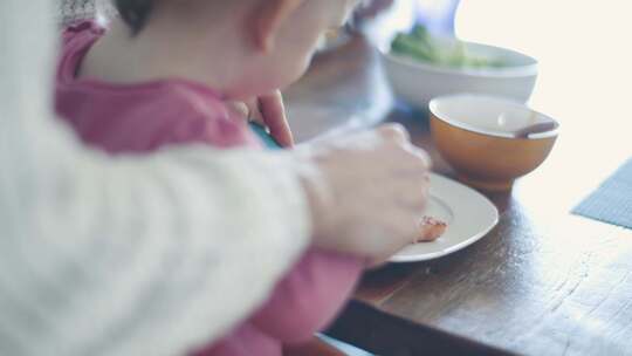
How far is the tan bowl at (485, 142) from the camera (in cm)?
95.5
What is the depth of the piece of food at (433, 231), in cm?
77.6
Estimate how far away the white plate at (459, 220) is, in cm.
84.8
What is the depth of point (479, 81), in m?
1.22
